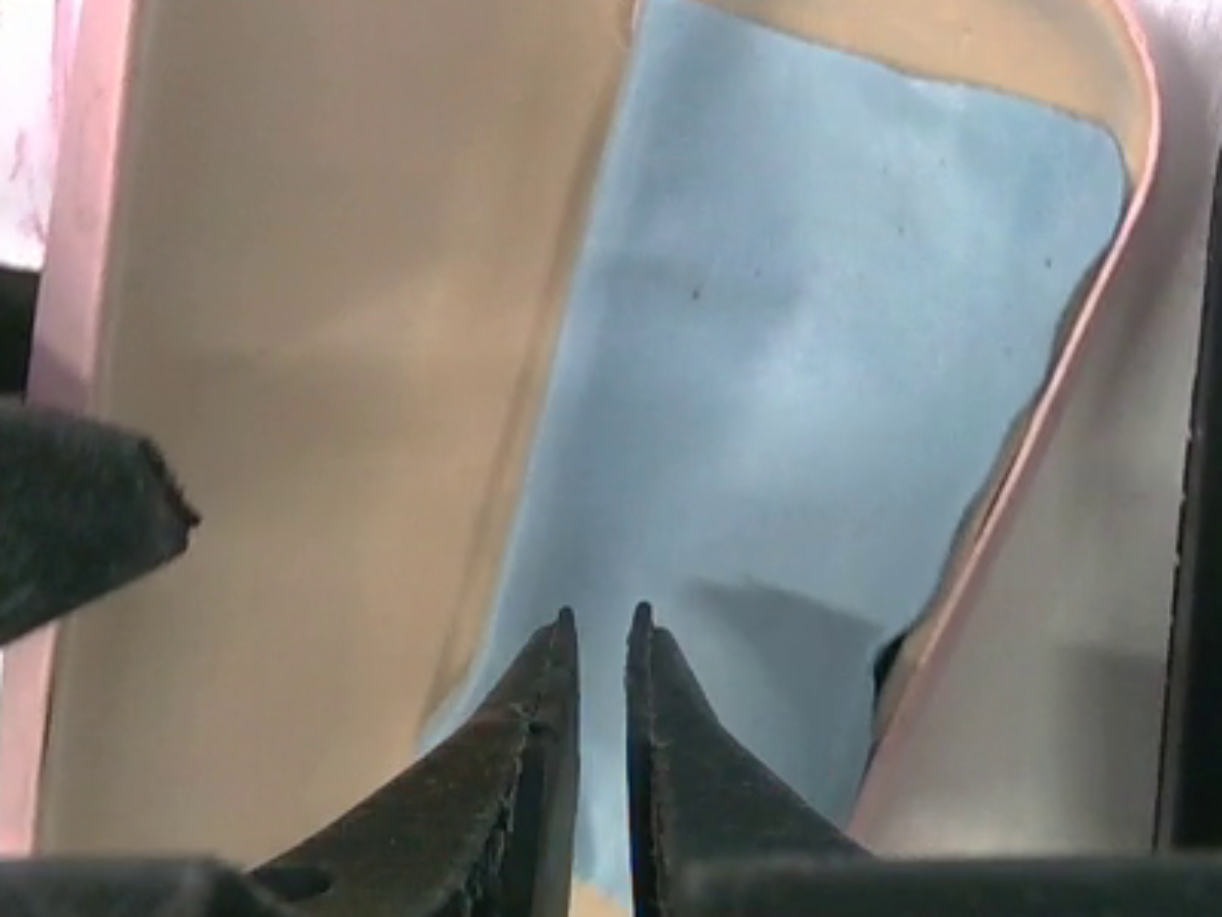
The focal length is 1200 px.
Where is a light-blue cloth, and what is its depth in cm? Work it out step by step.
Location: (838, 261)
Endpoints: (545, 418), (952, 539)
Size in pixels = sqrt((952 - 545)**2 + (539 - 418)**2) = 425 px
Actual size ~ 5.4 cm
Depth = focal length * actual size / size in pixels = 1200 * 5.4 / 425 = 15.2 cm
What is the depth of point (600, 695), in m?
0.16
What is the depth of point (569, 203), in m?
0.15
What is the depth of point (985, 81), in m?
0.13
